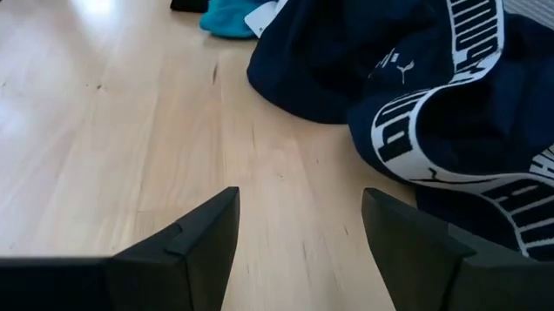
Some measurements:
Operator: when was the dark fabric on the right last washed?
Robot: can't tell from a photo
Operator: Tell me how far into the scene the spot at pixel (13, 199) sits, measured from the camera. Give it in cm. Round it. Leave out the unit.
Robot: 16
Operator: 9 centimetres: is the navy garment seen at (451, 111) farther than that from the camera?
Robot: yes
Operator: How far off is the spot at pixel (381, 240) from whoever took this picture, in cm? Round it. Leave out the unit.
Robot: 9
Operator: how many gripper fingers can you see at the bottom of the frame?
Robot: two
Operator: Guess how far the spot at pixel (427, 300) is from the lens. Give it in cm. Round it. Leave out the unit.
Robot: 7
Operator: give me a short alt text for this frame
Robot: Gripper over a wooden surface with dark clothing at right
